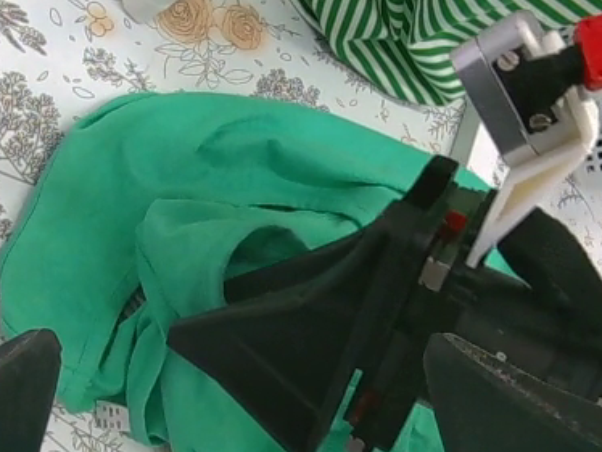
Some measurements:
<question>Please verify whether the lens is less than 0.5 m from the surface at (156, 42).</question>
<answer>yes</answer>
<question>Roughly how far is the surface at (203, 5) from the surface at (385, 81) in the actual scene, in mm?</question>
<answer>approximately 135 mm</answer>
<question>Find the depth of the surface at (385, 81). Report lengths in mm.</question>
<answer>approximately 437 mm</answer>
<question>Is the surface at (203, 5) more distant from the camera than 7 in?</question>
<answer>yes</answer>
